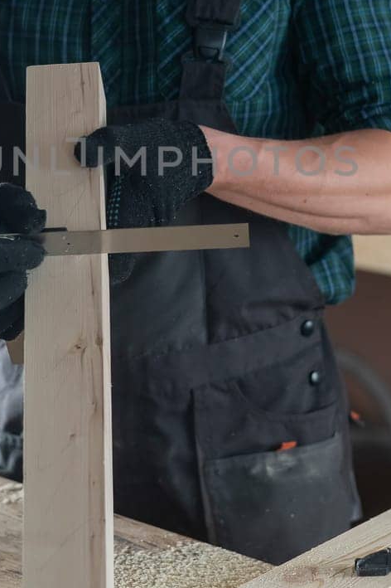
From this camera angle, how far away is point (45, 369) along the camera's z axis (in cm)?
115

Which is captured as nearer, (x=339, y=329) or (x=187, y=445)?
(x=187, y=445)

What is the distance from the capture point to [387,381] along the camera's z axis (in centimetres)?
345

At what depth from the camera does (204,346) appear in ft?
4.95

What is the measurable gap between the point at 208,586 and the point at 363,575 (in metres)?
0.15

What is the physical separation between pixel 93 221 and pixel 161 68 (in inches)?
15.9

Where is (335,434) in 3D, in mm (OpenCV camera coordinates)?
(156, 156, 1606)

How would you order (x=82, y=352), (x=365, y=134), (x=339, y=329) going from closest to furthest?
1. (x=82, y=352)
2. (x=365, y=134)
3. (x=339, y=329)

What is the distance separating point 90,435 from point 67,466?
0.10 ft

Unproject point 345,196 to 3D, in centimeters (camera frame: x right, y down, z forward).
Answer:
(15, -10, 142)

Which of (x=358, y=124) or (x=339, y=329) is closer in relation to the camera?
(x=358, y=124)

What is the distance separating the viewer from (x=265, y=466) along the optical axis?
5.04ft

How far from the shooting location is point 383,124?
1.47m

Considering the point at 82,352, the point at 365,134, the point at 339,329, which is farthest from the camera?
the point at 339,329

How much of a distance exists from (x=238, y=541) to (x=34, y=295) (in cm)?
50

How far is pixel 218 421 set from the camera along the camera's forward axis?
1.52 meters

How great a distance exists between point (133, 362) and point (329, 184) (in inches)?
11.2

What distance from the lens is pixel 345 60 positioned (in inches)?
58.4

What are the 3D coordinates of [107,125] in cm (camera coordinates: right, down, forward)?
(-8, -15, 121)

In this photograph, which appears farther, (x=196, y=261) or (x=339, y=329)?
(x=339, y=329)

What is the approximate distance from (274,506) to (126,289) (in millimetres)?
285

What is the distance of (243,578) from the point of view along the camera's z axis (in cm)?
129

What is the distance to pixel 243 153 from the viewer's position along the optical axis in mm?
1355
